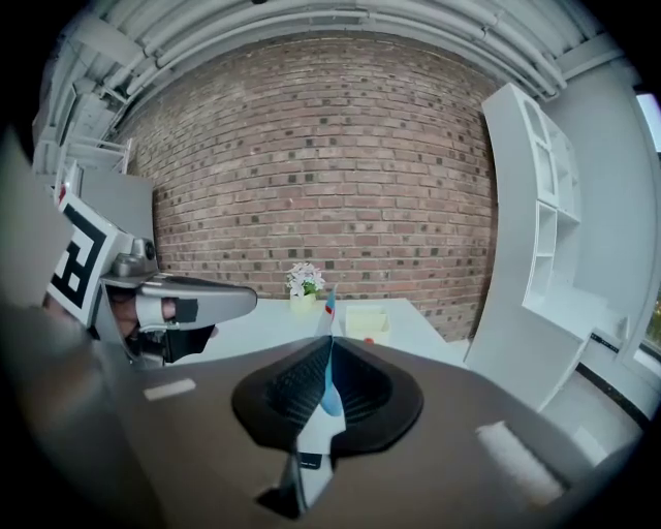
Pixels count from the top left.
| less depth (the spot at pixel (309,293) vs the spot at pixel (286,289)) | The spot at pixel (309,293). |
| the spot at pixel (372,159) observed depth | 63 centimetres. |
| the spot at pixel (305,235) camera range | 71 centimetres. |
| the spot at pixel (250,166) depth value | 64 centimetres. |
| the spot at pixel (258,174) observed depth | 65 centimetres. |
| the spot at pixel (352,255) camera range | 72 centimetres. |
